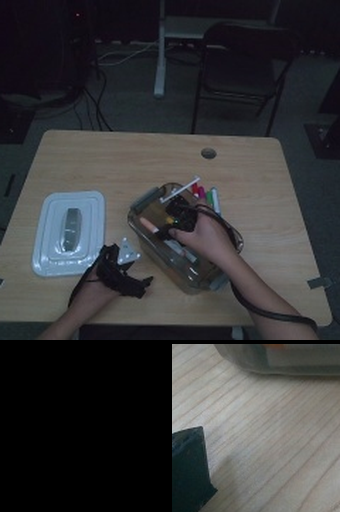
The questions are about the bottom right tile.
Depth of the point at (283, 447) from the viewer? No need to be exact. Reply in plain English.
About 103 mm from the camera.

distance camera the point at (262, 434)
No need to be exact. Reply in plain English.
It's 107 mm away.

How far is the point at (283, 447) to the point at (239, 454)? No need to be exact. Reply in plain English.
Close to 16 mm.

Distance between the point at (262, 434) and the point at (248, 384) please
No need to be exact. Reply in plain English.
24 mm

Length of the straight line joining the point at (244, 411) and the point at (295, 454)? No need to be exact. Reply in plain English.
About 28 mm, straight-line.

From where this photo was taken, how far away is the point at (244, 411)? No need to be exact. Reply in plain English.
113 mm.

